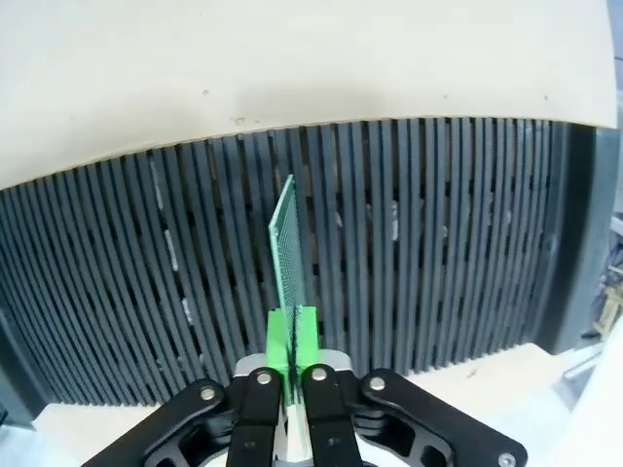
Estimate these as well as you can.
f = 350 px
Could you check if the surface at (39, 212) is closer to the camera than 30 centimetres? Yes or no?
Yes.

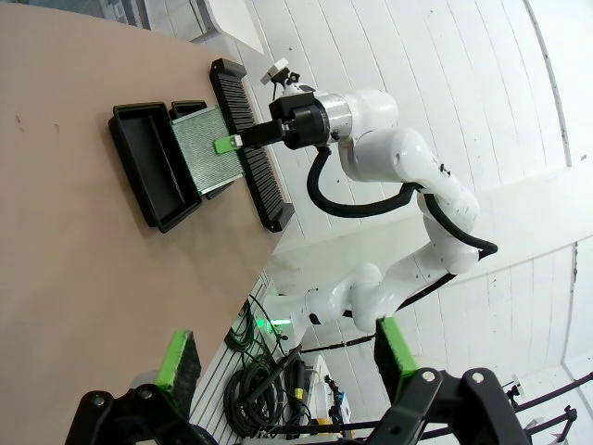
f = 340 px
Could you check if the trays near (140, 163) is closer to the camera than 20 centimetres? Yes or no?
No.

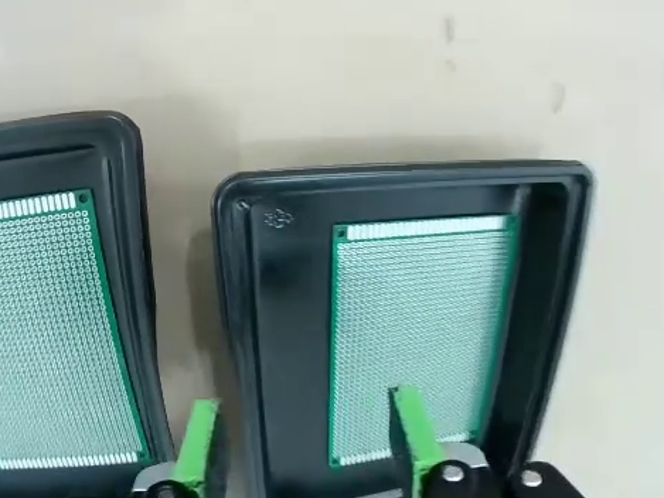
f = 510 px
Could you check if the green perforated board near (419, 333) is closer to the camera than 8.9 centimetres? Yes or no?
No.

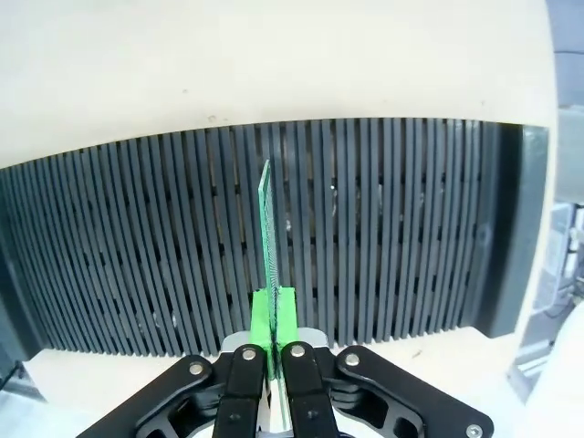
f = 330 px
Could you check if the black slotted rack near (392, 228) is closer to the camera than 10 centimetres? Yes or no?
No.

